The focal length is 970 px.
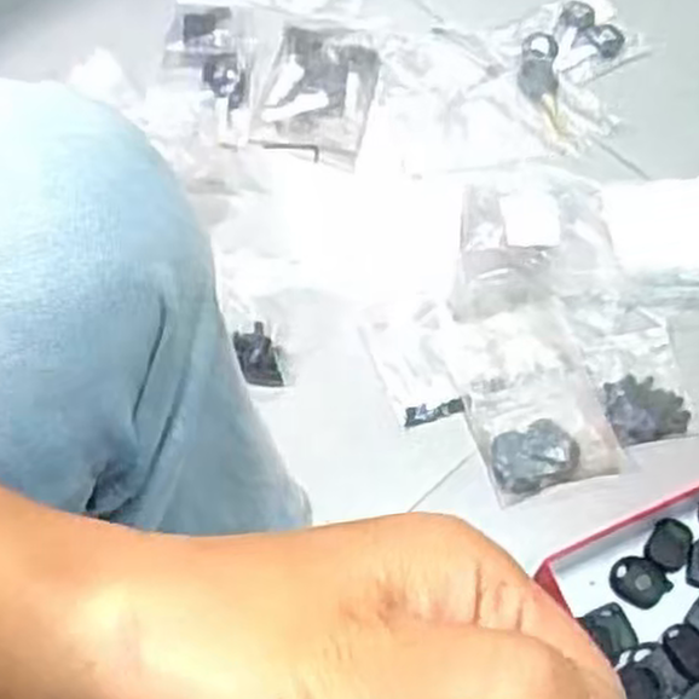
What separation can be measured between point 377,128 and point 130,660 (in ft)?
2.387

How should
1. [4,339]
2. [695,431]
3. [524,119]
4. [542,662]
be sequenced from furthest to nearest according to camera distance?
1. [524,119]
2. [695,431]
3. [4,339]
4. [542,662]

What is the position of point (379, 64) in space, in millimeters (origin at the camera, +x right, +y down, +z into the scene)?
(27, -244, 855)

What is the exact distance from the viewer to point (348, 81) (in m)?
0.839

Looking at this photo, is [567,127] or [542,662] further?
[567,127]

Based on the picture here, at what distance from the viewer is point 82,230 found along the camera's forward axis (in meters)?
0.245

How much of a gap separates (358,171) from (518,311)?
18.6cm

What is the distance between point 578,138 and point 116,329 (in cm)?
65.9

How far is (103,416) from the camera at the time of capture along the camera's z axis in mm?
267

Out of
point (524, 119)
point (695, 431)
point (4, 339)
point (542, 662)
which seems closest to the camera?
point (542, 662)

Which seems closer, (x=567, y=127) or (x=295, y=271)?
(x=295, y=271)

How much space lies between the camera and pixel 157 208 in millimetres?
263

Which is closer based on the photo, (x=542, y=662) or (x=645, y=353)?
(x=542, y=662)

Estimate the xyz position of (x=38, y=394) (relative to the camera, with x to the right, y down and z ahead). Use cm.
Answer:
(-7.9, 1.2, 24.8)

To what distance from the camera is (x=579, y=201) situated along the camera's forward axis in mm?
765

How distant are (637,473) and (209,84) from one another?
0.475 meters

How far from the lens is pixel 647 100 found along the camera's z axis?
2.764 ft

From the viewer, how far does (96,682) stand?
0.149 metres

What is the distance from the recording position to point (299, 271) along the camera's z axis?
28.37 inches

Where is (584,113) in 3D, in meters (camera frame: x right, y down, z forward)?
(0.203, -0.202, 0.844)

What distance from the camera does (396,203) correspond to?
2.593 feet

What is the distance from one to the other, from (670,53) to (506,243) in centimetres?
27.7
